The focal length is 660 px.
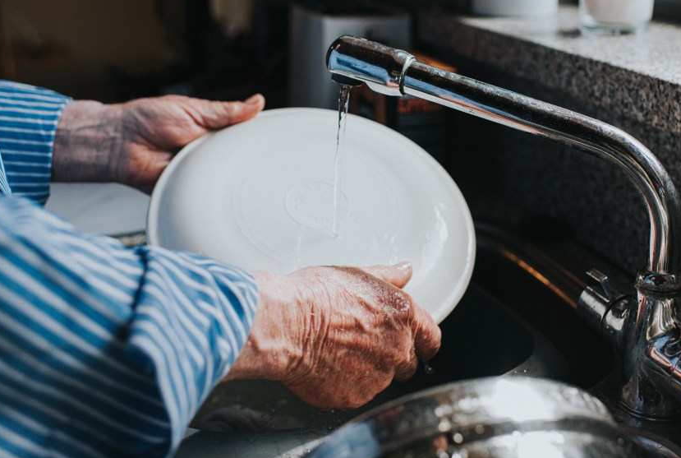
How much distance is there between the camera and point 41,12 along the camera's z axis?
13.1ft

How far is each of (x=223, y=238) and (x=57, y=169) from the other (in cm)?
43

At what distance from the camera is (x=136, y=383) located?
0.41m

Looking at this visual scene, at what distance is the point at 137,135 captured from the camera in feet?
3.10

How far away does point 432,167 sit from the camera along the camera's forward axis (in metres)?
0.78

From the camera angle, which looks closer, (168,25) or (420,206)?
(420,206)

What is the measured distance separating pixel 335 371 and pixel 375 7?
113 cm

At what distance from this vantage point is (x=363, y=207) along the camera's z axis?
726mm

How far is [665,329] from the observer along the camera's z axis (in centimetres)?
59

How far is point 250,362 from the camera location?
0.54 meters

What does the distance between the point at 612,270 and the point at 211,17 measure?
310cm

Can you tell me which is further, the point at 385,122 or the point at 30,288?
the point at 385,122

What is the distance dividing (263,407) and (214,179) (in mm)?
270

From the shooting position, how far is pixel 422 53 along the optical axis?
138cm

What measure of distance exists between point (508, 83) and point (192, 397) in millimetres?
905

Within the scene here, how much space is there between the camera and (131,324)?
16.2 inches

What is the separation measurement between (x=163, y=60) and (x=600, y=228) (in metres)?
3.05

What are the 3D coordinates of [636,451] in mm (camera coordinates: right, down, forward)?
(173, 130, 393)

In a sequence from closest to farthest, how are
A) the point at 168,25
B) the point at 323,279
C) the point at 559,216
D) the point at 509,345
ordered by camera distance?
1. the point at 323,279
2. the point at 509,345
3. the point at 559,216
4. the point at 168,25

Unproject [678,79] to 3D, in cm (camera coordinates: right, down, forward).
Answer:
(36, -16, 71)

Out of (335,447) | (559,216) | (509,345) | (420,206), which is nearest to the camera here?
(335,447)

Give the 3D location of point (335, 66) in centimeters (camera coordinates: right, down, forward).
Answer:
(0, -16, 64)
